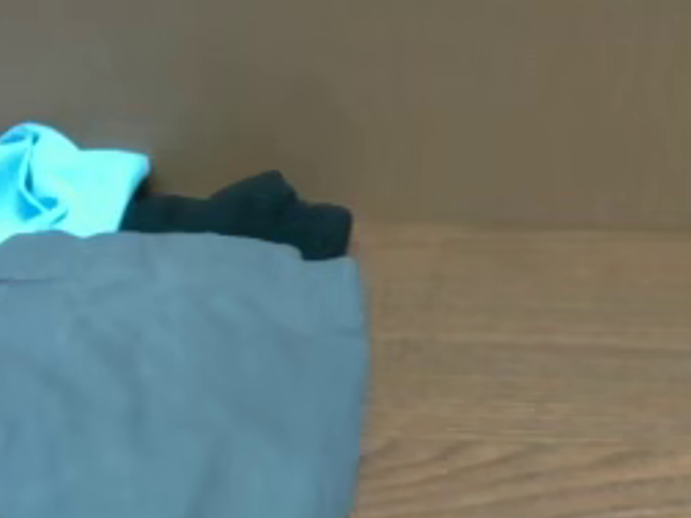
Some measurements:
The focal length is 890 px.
Which of the point at [94, 453] and the point at [100, 15] is the camera farther from?
point at [100, 15]
Which of the point at [653, 368] and the point at [190, 157] is the camera farther from?
point at [190, 157]
Camera-to-point at [75, 45] range? I need it in cm. Just the number.
59.7
Measure the straight-line distance from the point at [190, 157] to the point at [15, 124]. I need it in cm. Just the number.
10.8
Could you estimate how far the point at [15, 124] is from the camera? I need it in cm. Just the number.
62.9
Could you estimate how far the point at [385, 97] is from the camera? I need it in cm. Just the number.
58.4
